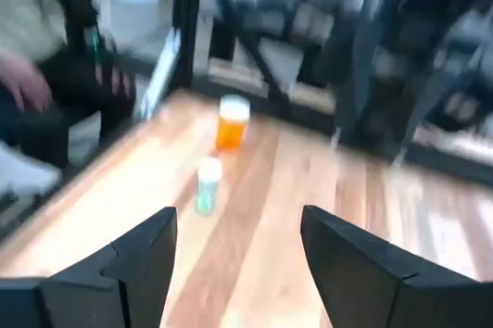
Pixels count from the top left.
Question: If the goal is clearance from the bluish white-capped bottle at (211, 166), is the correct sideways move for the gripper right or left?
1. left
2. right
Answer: 2. right

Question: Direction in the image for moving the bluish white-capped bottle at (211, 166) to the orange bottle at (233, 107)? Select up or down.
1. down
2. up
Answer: 2. up

